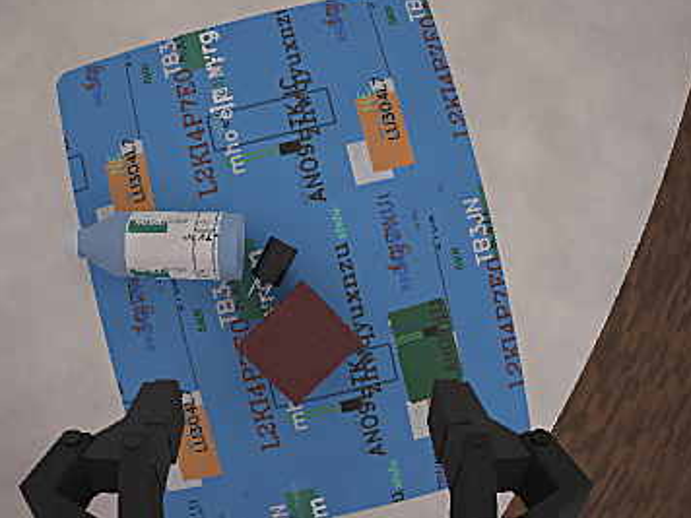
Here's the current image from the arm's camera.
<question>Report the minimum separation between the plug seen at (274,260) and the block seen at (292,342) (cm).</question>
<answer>approximately 1.0 cm</answer>
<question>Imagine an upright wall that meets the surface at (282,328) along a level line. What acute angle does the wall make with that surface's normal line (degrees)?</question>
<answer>approximately 0°</answer>
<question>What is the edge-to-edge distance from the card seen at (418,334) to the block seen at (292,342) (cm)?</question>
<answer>approximately 3.0 cm</answer>
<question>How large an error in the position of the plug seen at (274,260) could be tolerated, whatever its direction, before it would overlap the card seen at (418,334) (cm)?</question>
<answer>approximately 9.6 cm</answer>
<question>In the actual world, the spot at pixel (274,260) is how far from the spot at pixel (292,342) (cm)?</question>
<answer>approximately 7.6 cm</answer>
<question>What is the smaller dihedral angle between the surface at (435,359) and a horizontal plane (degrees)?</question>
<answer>approximately 0°</answer>
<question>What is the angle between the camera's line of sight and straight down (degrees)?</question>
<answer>approximately 4°</answer>
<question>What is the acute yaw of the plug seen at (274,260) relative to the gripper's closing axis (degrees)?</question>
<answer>approximately 62°</answer>
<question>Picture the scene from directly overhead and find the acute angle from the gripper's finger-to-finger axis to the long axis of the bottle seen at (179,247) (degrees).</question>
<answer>approximately 2°</answer>
